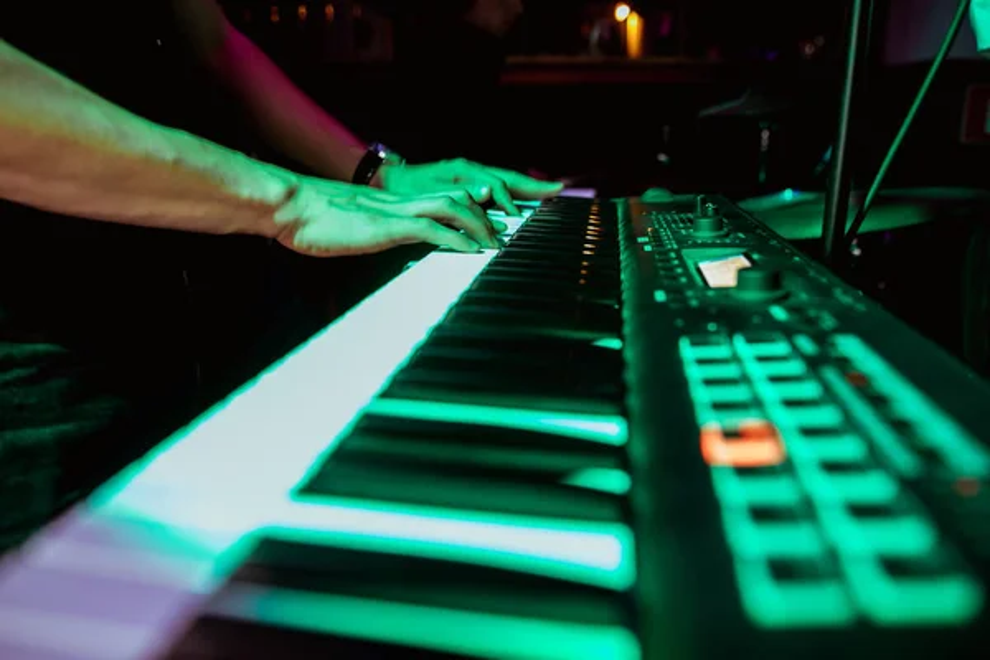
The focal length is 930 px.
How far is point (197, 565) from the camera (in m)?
0.210
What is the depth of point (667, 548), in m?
0.209
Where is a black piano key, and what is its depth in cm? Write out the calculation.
Position in the image: (428, 584)
Edges: (246, 561), (626, 608)
Size in pixels = sqrt((626 - 246)^2 + (608 - 561)^2) = 383 px
Real size: about 8.4 cm
Distance = focal length * real size / size in pixels = 930 * 8.4 / 383 = 20.4 cm
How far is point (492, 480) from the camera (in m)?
0.236
